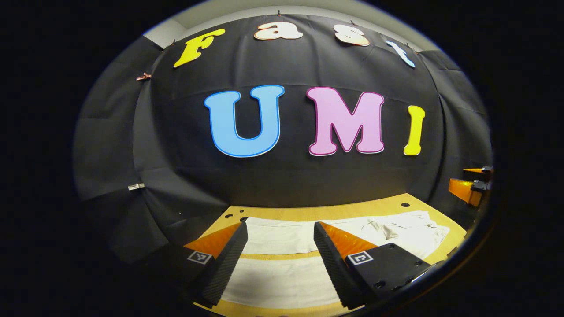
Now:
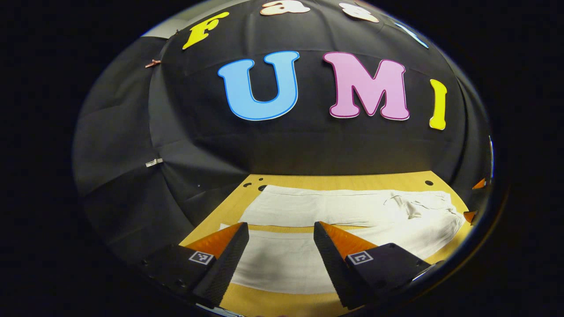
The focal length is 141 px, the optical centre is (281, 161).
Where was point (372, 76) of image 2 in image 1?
[351, 112]
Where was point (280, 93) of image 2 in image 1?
[263, 130]
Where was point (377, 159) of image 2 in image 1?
[353, 189]
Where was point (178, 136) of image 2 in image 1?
[161, 162]
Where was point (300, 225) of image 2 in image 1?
[283, 253]
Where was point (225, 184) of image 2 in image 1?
[206, 213]
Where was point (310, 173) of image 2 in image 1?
[289, 205]
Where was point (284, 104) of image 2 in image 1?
[266, 142]
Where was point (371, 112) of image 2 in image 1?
[347, 149]
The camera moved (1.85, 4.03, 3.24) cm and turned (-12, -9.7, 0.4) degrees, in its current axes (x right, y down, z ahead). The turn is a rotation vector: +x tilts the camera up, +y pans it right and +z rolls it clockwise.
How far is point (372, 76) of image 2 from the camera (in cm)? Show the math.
Same point in image 1: (351, 112)
Lens distortion: too large to triangulate
Depth ≈ 34.1 cm
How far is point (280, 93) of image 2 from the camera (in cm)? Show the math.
Same point in image 1: (263, 130)
Lens distortion: too large to triangulate
Depth ≈ 45.6 cm
